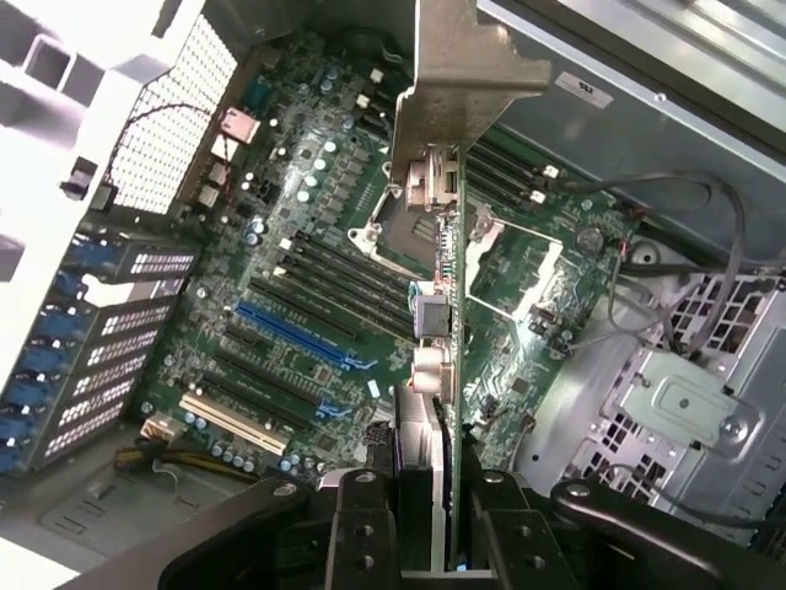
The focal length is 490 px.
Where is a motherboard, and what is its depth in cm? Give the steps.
Position in the image: (287, 347)
Endpoints: (188, 204), (548, 388)
Apparent size = √((548 - 188)² + (388 - 204)²) = 404 px
Actual size ≈ 30.7 cm
Distance = focal length · actual size / apparent size = 490 · 30.7 / 404 = 37.2 cm
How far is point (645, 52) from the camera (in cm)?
21.5
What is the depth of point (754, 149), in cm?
22.6
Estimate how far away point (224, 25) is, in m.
0.274
